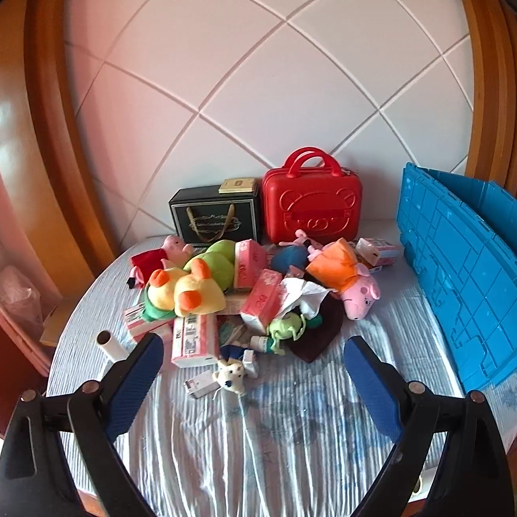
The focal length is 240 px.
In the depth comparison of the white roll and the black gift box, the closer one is the white roll.
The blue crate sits 363 mm from the camera.
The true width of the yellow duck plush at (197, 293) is 86 mm.
